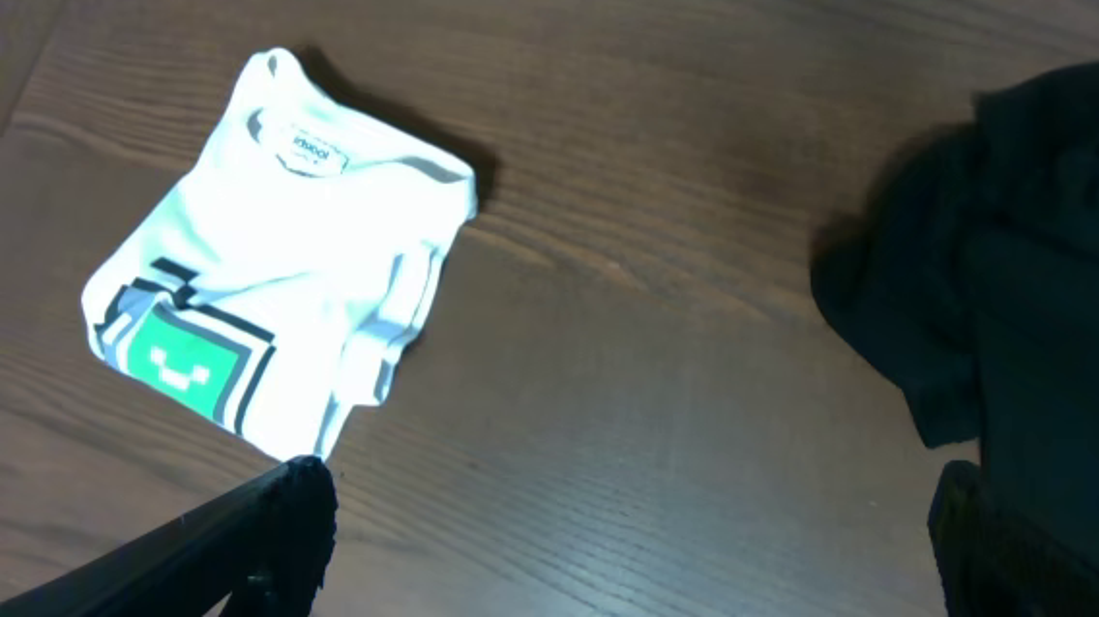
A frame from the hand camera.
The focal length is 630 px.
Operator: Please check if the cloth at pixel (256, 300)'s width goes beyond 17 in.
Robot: No.
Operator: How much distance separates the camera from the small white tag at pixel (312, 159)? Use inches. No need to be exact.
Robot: 15 in.
